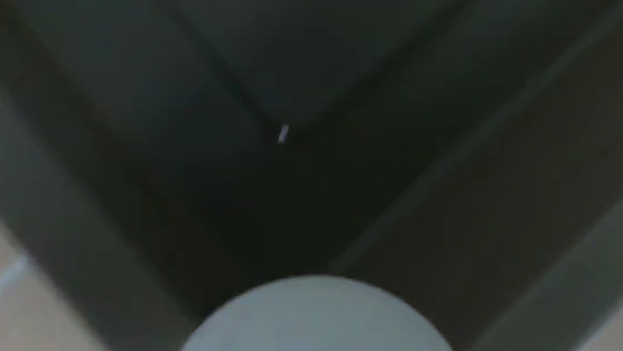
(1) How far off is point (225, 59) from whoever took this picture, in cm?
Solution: 27.6 centimetres
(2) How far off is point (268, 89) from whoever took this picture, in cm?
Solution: 27.7 centimetres
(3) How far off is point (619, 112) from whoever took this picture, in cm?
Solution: 23.0 centimetres
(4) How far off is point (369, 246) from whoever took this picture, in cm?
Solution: 27.1 centimetres
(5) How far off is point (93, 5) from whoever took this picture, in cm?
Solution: 27.2 centimetres
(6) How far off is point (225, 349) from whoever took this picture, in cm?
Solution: 11.3 centimetres
